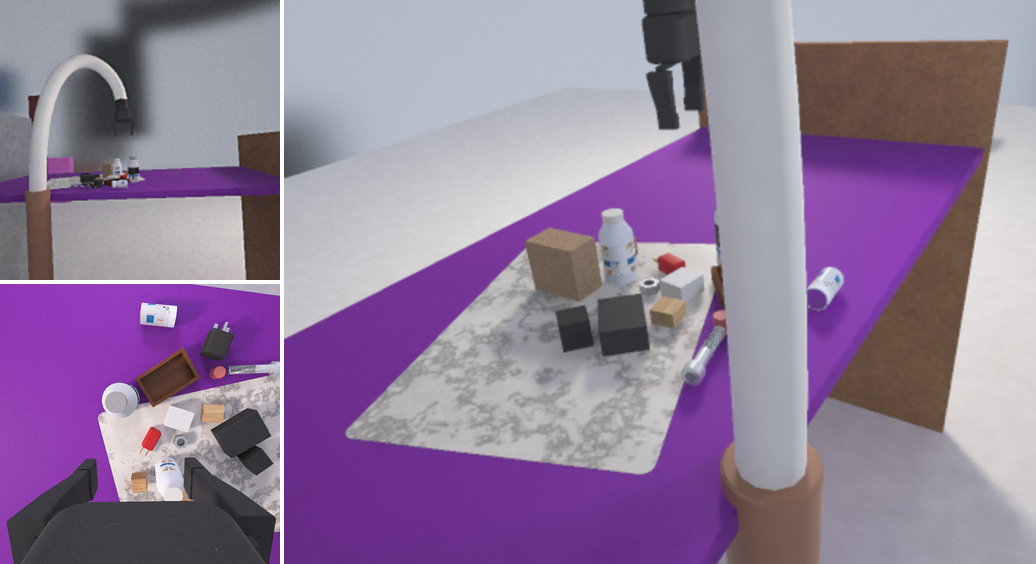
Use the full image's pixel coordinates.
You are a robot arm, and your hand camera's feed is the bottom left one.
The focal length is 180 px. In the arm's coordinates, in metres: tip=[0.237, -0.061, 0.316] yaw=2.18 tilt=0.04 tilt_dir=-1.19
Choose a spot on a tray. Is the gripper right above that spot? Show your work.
Tray: pixel (168, 377)
Where the gripper would land: (144, 423)
Gap right in the picture ≈ 0.047 m
Gap up in the picture ≈ 0.090 m
Picture right, in the arm's axes = (cos(yaw), sin(yaw)) = (cos(2.18), sin(2.18)) = (-0.572, 0.820)
Picture up, in the arm's axes = (-sin(yaw), cos(yaw)) = (-0.820, -0.572)
Move = gap right * picture right + gap up * picture up = 0.047 * (-0.572, 0.820) + 0.090 * (-0.820, -0.572) = (-0.101, -0.013) m
Target = tip + move = (0.237, -0.061) + (-0.101, -0.013) = (0.136, -0.074) m
Length of the move = sqrt((-0.101)^2 + (-0.013)^2) = 0.102 m
Lined up (within 0.02 m)? 0.102 >= 0.02, so no
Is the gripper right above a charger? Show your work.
Charger: pixel (151, 439)
Where the gripper would land: (144, 423)
Gap right in the picture ≈ 0.013 m
Gap up in the picture ≈ -0.029 m
Picture right, in the arm's axes = (cos(yaw), sin(yaw)) = (cos(2.18), sin(2.18)) = (-0.572, 0.820)
Picture up, in the arm's axes = (-sin(yaw), cos(yaw)) = (-0.820, -0.572)
Move = gap right * picture right + gap up * picture up = 0.013 * (-0.572, 0.820) + (-0.029) * (-0.820, -0.572) = (0.016, 0.027) m
Target = tip + move = (0.237, -0.061) + (0.016, 0.027) = (0.253, -0.034) m
Length of the move = sqrt(0.016^2 + 0.027^2) = 0.031 m
Lined up (within 0.02 m)? 0.031 >= 0.02, so no
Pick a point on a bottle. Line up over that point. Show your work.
Bottle: pixel (120, 400)
Where the gripper would land: (144, 423)
Gap right in the picture ≈ -0.031 m
Gap up in the picture ≈ 0.055 m
Picture right, in the arm's axes = (cos(yaw), sin(yaw)) = (cos(2.18), sin(2.18)) = (-0.572, 0.820)
Picture up, in the arm's axes = (-sin(yaw), cos(yaw)) = (-0.820, -0.572)
Move = gap right * picture right + gap up * picture up = -0.031 * (-0.572, 0.820) + 0.055 * (-0.820, -0.572) = (-0.027, -0.057) m
Target = tip + move = (0.237, -0.061) + (-0.027, -0.057) = (0.210, -0.118) m
Length of the move = sqrt((-0.027)^2 + (-0.057)^2) = 0.063 m
Lined up before moving (within 0.02 m)? 0.063 >= 0.02, so no
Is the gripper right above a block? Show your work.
Block: pixel (178, 418)
Where the gripper would land: (144, 423)
Gap right in the picture ≈ 0.065 m
Gap up in the picture ≈ 0.013 m
Picture right, in the arm's axes = (cos(yaw), sin(yaw)) = (cos(2.18), sin(2.18)) = (-0.572, 0.820)
Picture up, in the arm's axes = (-sin(yaw), cos(yaw)) = (-0.820, -0.572)
Move = gap right * picture right + gap up * picture up = 0.065 * (-0.572, 0.820) + 0.013 * (-0.820, -0.572) = (-0.048, 0.046) m
Target = tip + move = (0.237, -0.061) + (-0.048, 0.046) = (0.189, -0.015) m
Length of the move = sqrt((-0.048)^2 + 0.046^2) = 0.066 m
Lined up (within 0.02 m)? 0.066 >= 0.02, so no
